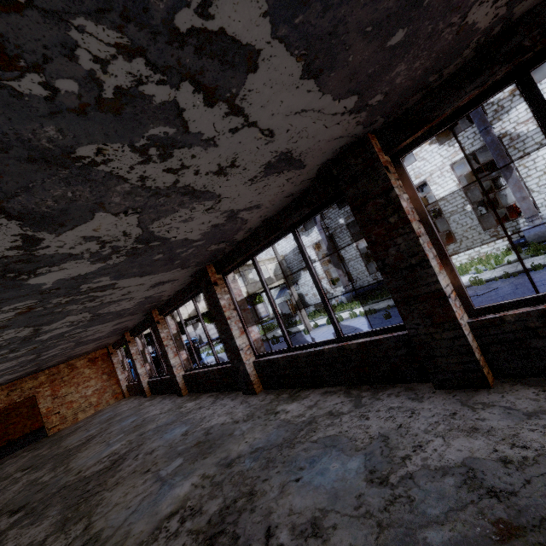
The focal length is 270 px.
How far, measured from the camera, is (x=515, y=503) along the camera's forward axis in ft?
5.73

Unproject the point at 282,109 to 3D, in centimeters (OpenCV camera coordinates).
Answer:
(8, -134, 224)

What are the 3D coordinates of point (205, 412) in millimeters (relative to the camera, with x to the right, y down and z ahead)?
(-1623, 3337, 6531)

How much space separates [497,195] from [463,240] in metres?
18.5

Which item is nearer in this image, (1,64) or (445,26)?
(1,64)

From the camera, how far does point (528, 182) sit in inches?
647

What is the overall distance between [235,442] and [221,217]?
3473 millimetres

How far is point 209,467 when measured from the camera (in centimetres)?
386

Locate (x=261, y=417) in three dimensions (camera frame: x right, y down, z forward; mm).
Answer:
(-203, 2551, 4816)

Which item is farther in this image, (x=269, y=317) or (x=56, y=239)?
(x=269, y=317)

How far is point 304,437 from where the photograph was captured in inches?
141

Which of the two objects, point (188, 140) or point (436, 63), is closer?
point (188, 140)

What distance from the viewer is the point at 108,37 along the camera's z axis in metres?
1.26

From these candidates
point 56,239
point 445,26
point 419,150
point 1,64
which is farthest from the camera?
point 419,150

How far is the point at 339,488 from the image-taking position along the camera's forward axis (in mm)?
2480

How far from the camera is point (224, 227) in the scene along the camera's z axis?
443 centimetres

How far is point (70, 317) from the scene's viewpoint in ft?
19.7

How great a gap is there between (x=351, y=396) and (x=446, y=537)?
246 cm

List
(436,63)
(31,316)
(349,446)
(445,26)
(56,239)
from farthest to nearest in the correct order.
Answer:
(31,316)
(349,446)
(56,239)
(436,63)
(445,26)

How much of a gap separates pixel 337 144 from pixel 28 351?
9597 mm

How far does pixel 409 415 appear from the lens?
3104 millimetres

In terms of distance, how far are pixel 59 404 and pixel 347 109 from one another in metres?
19.0

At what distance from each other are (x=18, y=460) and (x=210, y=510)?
13.0 metres
